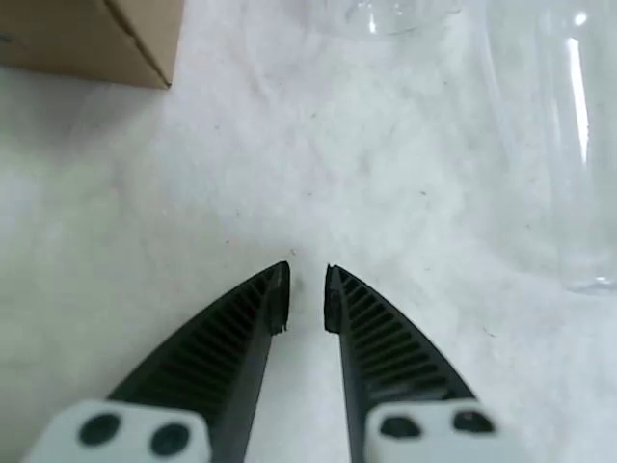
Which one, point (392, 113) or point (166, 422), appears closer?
point (166, 422)

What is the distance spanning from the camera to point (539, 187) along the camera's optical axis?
19.9 cm

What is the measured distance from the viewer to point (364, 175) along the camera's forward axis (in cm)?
19.2

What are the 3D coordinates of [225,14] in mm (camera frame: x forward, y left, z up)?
(191, 33, 92)

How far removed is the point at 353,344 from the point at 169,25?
0.136 meters

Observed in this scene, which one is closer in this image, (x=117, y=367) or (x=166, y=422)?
(x=166, y=422)

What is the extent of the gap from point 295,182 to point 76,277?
0.097m

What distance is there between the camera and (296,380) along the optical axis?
0.600 ft

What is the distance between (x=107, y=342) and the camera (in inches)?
6.94

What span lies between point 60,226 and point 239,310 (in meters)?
0.102

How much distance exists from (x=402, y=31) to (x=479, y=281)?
0.117 meters

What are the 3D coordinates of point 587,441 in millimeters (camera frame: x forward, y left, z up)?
(193, -126, -95)

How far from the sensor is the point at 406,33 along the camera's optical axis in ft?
0.651

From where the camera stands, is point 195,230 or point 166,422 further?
point 195,230

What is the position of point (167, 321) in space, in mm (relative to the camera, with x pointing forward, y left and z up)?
(179, 55, -39)

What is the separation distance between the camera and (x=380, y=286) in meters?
0.189

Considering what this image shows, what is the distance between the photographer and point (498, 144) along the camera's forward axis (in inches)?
7.84

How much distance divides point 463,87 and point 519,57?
0.102 ft

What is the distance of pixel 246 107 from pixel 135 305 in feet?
0.310

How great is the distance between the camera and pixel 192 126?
18.6 cm

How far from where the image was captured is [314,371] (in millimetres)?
184
